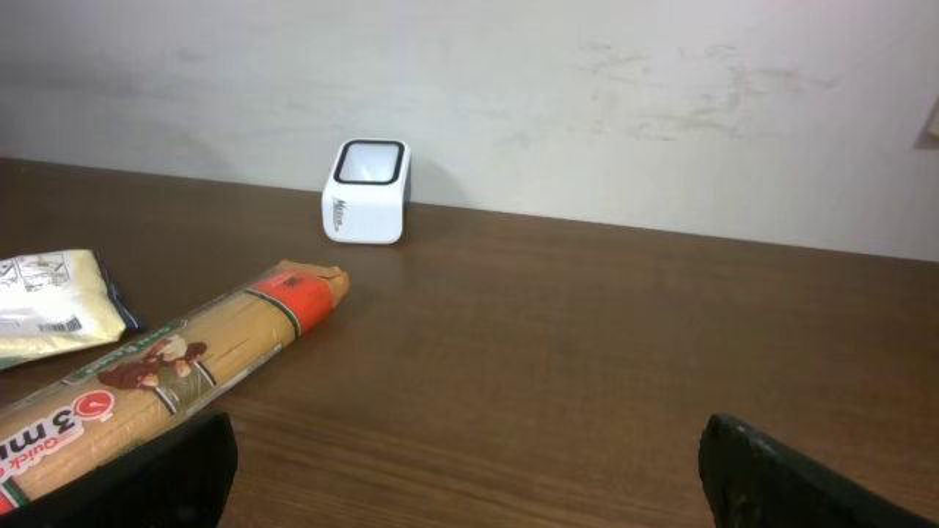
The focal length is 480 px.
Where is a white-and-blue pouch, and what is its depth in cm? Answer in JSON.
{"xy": [52, 299], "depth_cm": 38.4}
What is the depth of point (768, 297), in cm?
47.5
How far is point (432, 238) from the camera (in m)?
0.567
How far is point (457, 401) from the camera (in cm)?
33.9
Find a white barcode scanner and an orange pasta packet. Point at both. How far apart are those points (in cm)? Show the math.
White barcode scanner: pixel (368, 192), depth: about 52.6 cm
Orange pasta packet: pixel (163, 368), depth: about 30.6 cm
Difference across the image: about 17.1 cm
Depth difference = 52.6 - 30.6 = 22.0 cm
Total distance = sqrt(difference across the image^2 + depth difference^2) = sqrt(17.1^2 + 22.0^2) = 27.9 cm
